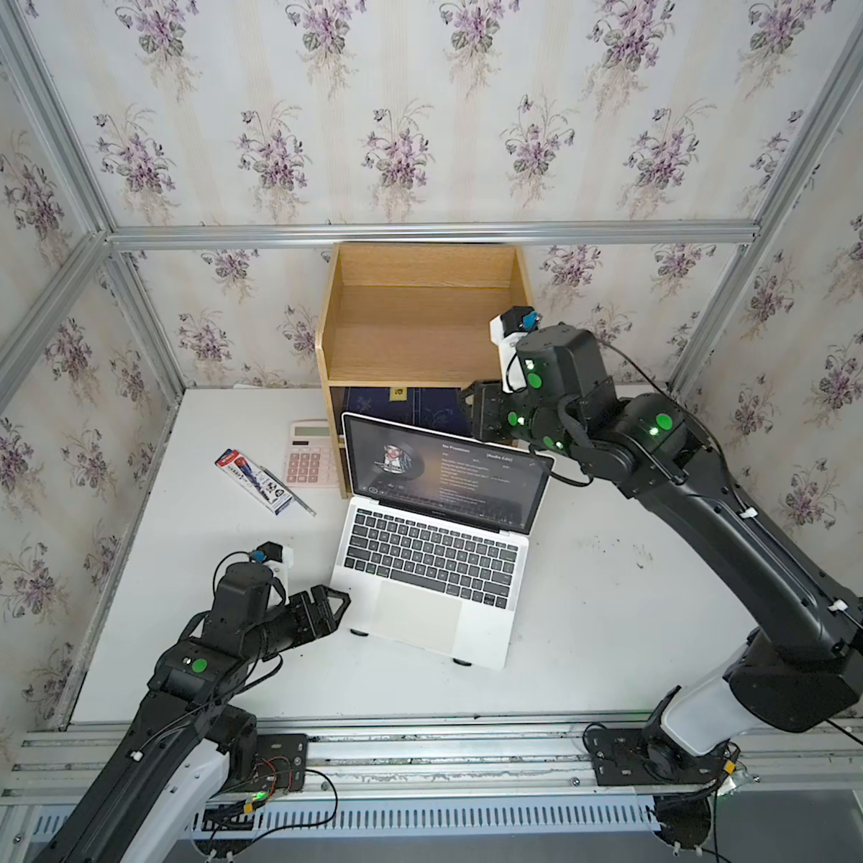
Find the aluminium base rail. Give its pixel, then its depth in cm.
(502, 778), 73.9 cm
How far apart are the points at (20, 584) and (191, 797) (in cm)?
42.8
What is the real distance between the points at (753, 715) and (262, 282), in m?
1.025
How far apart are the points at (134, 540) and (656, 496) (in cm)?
91.8
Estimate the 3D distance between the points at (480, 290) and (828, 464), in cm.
65.1
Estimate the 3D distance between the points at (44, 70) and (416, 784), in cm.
115.8
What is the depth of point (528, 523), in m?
0.817
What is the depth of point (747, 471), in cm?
105.6
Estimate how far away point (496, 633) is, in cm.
83.2
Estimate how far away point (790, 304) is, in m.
0.936
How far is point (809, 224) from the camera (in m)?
0.887
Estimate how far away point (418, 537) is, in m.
0.871
